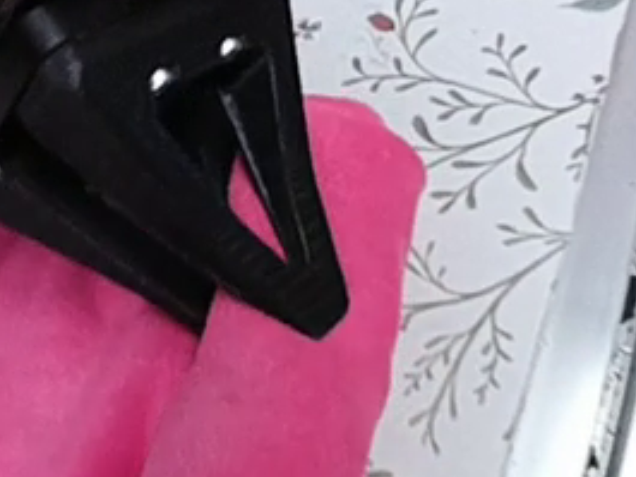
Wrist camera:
> How far apart, point to point, are the spot at pixel (236, 284) and the spot at pixel (411, 355) in cm?
5.7
> How far is the spot at pixel (469, 10) to the spot at pixel (512, 41) in cm?
2.1
> Is the distance from the camera to the spot at pixel (411, 355) smaller than the distance from the camera to the spot at pixel (236, 284)?
No.
> Find the depth of the spot at pixel (469, 10). Report lengths in cm.
26.7
